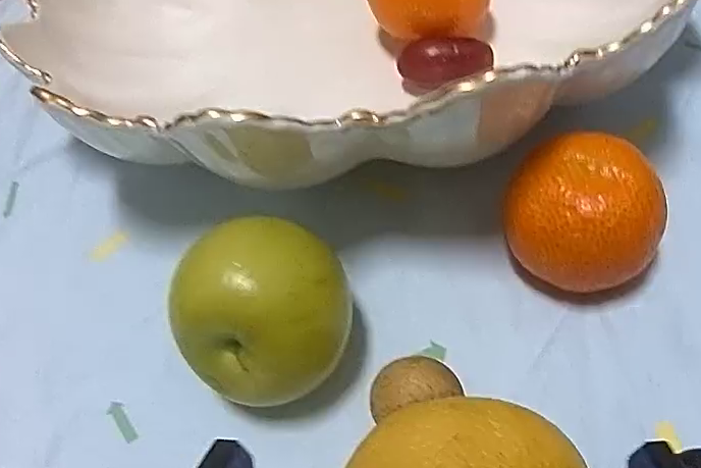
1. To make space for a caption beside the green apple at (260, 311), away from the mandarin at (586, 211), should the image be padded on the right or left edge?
Left
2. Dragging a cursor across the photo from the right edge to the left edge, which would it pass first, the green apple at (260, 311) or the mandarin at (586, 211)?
The mandarin
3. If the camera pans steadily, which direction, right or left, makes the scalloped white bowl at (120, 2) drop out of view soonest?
Right
